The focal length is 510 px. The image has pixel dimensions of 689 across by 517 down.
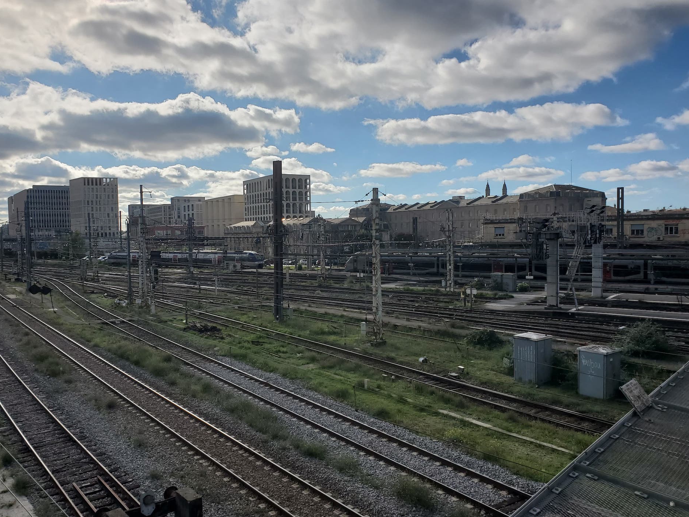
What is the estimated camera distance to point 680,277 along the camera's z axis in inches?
1396

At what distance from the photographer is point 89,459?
9.78 meters

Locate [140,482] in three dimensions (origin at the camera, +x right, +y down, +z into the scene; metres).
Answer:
(-3.53, 3.87, 8.78)

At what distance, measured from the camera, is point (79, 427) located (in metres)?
11.4

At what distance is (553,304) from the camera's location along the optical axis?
87.0 ft

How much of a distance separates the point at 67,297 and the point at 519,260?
35608 millimetres

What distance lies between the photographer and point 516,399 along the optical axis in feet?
41.8

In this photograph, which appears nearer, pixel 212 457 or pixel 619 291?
pixel 212 457

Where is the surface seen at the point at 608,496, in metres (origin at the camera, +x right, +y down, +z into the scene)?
(2.34, 2.11, 4.58)

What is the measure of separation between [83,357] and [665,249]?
4156 cm

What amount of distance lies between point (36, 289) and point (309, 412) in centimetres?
2743

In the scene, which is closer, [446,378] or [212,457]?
[212,457]

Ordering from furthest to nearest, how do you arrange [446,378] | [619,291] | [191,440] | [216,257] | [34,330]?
[216,257] → [619,291] → [34,330] → [446,378] → [191,440]

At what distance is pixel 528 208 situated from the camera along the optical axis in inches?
2669

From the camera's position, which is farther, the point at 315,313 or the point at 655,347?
the point at 315,313

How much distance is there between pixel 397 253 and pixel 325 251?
62.4ft

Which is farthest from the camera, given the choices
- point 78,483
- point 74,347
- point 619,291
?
point 619,291

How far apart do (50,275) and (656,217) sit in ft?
213

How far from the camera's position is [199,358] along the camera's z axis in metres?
18.1

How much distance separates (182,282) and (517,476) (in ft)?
142

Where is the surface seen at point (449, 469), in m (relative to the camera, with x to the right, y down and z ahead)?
(1.84, 3.71, 9.02)

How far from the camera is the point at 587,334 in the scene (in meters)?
20.2

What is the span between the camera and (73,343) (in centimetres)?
2081
